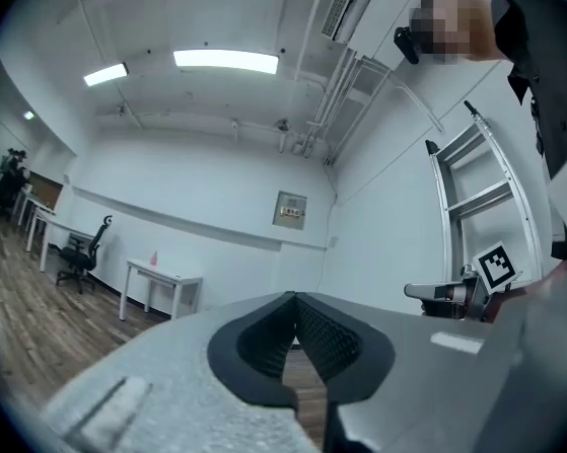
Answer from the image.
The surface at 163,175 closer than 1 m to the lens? no
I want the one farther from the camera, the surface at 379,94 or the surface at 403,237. The surface at 379,94 sits farther back.
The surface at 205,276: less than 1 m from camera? no
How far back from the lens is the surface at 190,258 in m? The camera is 1.96 m from the surface at 190,258.
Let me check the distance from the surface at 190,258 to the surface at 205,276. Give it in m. Straight line: 0.33 m.
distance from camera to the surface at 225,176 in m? About 2.20 m.
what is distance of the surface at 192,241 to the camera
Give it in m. Estimated at 2.02 m.
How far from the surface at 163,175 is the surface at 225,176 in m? Approximately 1.06 m.
